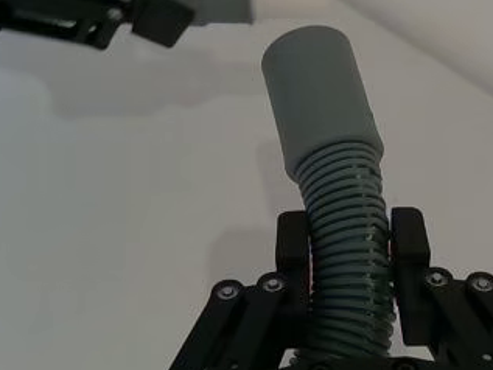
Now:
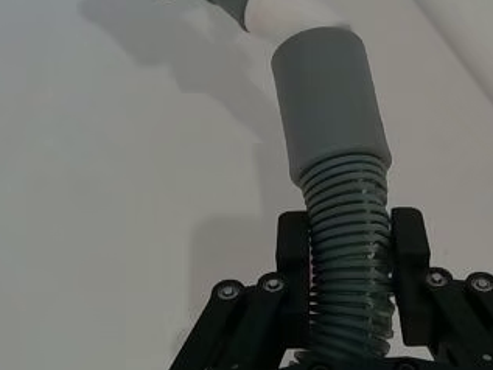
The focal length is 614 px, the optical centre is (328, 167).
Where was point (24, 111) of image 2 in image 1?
out of view
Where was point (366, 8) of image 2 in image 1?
out of view
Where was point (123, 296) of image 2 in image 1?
out of view
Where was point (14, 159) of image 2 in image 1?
out of view
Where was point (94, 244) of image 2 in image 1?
out of view
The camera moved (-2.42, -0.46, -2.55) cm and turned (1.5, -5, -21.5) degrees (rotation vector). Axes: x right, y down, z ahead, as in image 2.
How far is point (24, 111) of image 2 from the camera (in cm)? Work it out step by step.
Match in image 1: out of view, so can't triangulate
Depth by eye ≈ 32.0 cm
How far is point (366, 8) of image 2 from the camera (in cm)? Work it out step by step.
Match in image 1: out of view, so can't triangulate
Depth by eye ≈ 46.0 cm
